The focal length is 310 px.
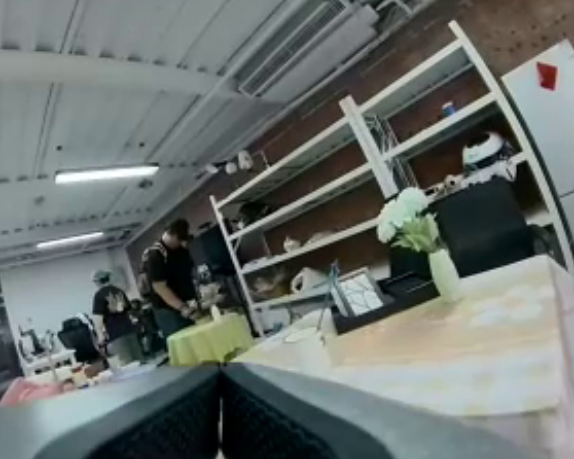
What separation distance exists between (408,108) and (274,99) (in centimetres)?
133.5

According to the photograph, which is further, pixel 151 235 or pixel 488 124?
pixel 151 235

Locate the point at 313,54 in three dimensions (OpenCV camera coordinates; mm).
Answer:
(282, -1556, 2581)

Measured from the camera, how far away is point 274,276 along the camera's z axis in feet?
11.124

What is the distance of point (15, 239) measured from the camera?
150.21 inches

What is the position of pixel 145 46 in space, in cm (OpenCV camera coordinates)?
(-105.2, -142.4, 200.0)

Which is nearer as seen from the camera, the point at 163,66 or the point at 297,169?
the point at 163,66

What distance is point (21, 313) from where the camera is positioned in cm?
383.0

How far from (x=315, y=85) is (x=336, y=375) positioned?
311.2 cm

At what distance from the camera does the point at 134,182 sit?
13.692 ft

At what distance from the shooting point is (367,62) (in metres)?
2.837

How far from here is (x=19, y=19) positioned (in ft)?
3.956

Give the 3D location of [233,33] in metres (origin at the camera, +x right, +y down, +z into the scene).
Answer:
(-0.402, -1.651, 2.318)

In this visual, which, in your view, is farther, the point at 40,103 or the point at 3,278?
the point at 3,278

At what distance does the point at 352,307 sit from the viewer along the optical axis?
84.3cm

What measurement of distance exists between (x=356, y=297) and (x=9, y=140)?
10.425 feet

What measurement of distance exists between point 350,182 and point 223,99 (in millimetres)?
1688

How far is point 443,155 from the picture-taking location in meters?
2.529

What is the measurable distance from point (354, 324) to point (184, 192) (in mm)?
4584

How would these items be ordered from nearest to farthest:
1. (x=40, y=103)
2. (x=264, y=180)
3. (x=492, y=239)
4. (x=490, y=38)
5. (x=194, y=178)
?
(x=492, y=239)
(x=40, y=103)
(x=490, y=38)
(x=264, y=180)
(x=194, y=178)

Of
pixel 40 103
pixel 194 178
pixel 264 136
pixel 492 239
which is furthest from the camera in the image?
pixel 194 178

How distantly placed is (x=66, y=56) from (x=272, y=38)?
1775 mm

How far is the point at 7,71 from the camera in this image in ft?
4.395
